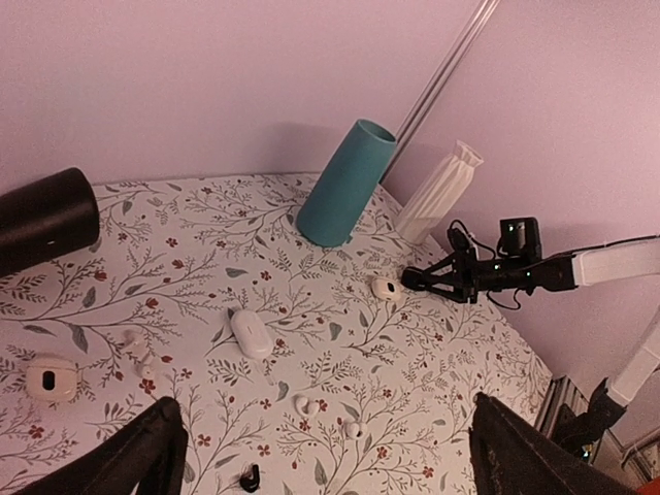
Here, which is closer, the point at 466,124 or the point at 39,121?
the point at 39,121

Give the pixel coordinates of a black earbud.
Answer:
[249,476]

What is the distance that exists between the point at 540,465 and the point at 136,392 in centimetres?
35.1

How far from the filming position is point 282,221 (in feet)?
2.001

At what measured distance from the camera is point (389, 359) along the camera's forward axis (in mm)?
488

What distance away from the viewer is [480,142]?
0.768 metres

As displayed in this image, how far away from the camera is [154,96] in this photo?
0.426m

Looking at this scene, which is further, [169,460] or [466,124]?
[466,124]

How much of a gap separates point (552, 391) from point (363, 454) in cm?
53.8

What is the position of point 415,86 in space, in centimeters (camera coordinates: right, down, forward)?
(21.4, -38.0, 77.8)

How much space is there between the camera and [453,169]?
65.9 cm

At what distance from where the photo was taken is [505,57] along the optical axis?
677mm

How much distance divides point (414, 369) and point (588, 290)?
1.598ft

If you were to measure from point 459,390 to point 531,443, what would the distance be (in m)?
0.503

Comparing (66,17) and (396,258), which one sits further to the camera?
(396,258)

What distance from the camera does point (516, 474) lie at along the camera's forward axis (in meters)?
0.065

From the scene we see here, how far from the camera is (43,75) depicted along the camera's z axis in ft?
0.966

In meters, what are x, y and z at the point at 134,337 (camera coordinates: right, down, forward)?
(-0.204, 0.101, 0.328)
